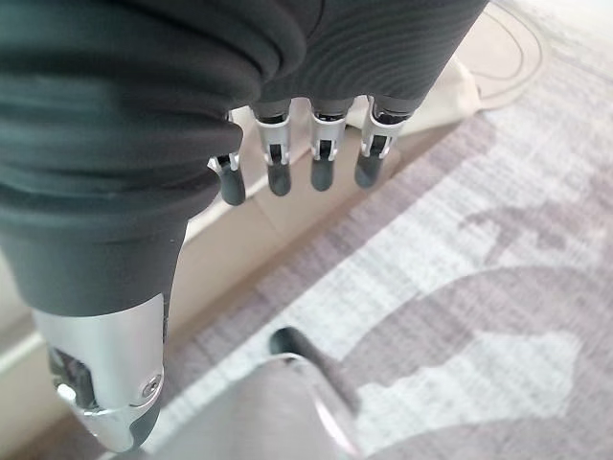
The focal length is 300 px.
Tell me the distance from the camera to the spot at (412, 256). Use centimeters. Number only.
55.5
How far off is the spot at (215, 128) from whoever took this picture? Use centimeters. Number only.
6.4
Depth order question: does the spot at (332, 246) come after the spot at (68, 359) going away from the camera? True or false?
true
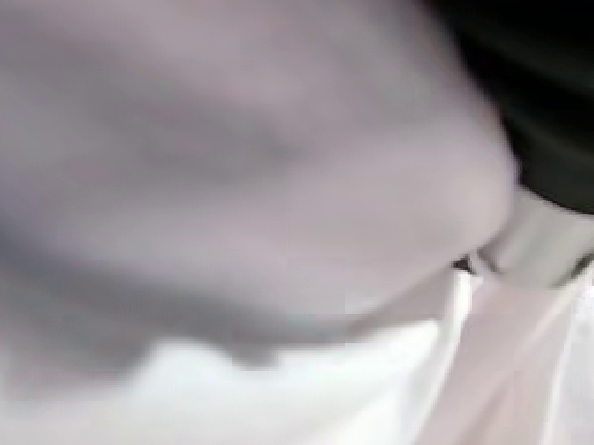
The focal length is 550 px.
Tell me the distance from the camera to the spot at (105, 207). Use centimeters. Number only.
8.8
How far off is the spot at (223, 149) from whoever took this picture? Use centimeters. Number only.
8.8
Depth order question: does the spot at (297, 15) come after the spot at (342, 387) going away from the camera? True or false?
false
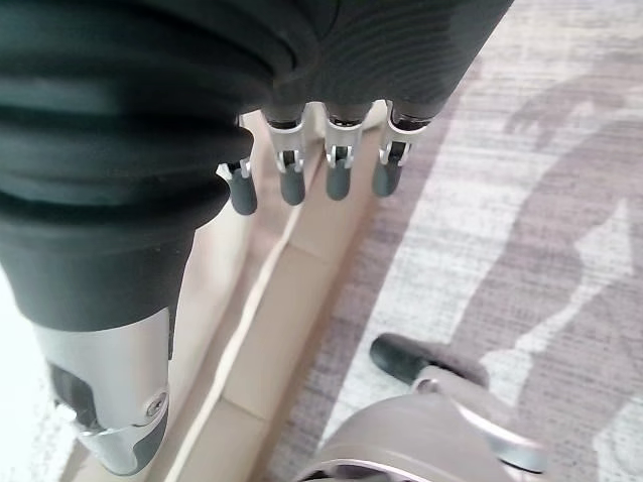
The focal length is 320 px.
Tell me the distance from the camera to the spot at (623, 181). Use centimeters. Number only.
52.4
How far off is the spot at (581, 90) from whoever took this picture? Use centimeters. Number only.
58.2
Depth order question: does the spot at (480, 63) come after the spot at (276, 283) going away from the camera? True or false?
true
